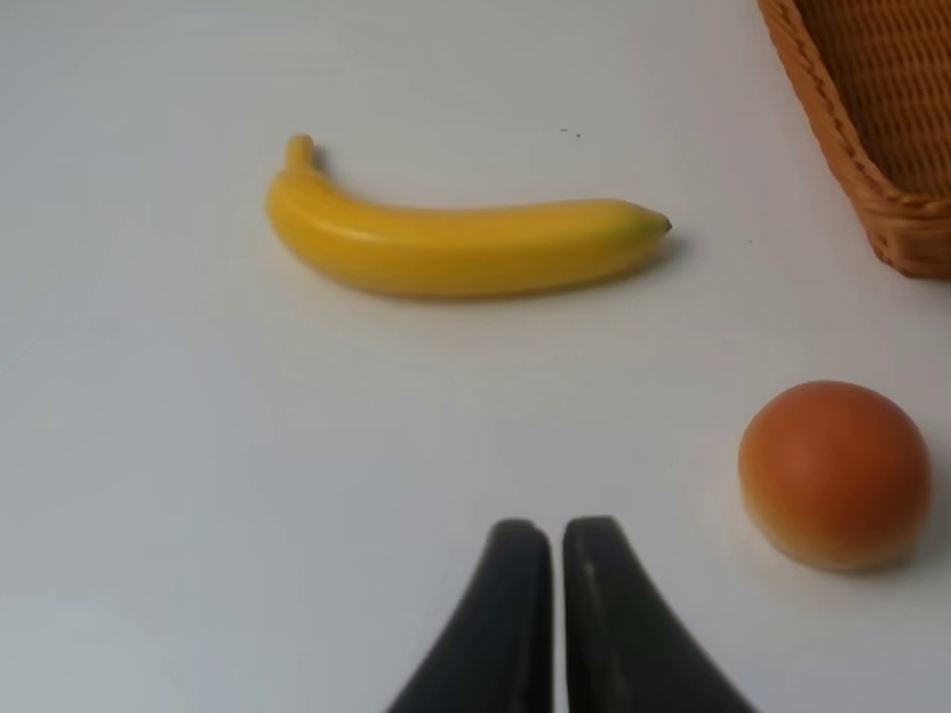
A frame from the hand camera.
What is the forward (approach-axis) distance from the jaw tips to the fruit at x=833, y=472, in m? 0.213
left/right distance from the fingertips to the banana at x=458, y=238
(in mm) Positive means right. -29
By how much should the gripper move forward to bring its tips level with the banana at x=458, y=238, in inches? 12.9
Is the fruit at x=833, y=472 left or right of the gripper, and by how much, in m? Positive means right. 0.104
